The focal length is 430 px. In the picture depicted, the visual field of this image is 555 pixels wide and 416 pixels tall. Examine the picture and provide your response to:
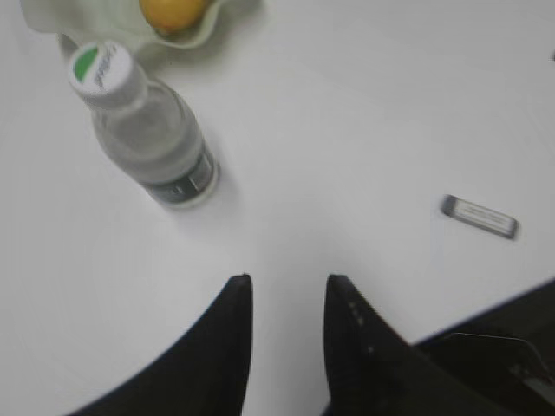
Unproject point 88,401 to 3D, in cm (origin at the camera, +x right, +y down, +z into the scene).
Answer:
(-13.7, 15.3, 31.4)

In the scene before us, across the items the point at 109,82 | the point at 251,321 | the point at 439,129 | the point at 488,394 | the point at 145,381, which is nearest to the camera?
the point at 145,381

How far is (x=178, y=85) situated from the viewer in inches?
15.48

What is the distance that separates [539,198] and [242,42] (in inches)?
11.57

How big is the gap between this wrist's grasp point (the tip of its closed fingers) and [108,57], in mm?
150

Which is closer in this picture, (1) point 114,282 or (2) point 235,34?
(1) point 114,282

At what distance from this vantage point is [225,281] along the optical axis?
0.338m

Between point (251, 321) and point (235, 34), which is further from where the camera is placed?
point (235, 34)

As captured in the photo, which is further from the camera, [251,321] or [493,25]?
[493,25]

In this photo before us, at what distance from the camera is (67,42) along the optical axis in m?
0.411

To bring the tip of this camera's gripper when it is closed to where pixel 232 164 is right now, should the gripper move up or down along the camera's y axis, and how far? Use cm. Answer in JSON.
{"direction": "up", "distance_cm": 5.9}

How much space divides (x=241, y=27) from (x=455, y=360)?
13.43 inches

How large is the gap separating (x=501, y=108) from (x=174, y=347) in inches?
14.98

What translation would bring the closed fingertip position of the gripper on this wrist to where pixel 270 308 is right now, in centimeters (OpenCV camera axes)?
(-0.9, 5.5, 21.1)

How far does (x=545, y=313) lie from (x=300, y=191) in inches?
8.31

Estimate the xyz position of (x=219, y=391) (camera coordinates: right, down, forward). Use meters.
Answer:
(-0.010, 0.033, 0.071)

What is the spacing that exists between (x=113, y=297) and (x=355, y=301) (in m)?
0.284

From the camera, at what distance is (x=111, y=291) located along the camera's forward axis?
33.8 cm

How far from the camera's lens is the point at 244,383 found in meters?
0.109

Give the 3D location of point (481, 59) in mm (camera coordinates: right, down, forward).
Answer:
(186, -121, 392)

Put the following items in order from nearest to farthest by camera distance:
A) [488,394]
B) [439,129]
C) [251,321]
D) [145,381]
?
[145,381], [251,321], [488,394], [439,129]

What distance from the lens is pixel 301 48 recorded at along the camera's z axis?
401 mm

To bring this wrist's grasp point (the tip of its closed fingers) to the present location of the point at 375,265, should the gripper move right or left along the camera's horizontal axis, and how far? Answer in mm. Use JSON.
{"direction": "right", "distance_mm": 75}

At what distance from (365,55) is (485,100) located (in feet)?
0.370

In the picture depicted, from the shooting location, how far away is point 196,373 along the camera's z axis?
0.237 feet

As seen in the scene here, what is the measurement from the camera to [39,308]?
335 mm

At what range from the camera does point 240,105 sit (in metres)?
0.385
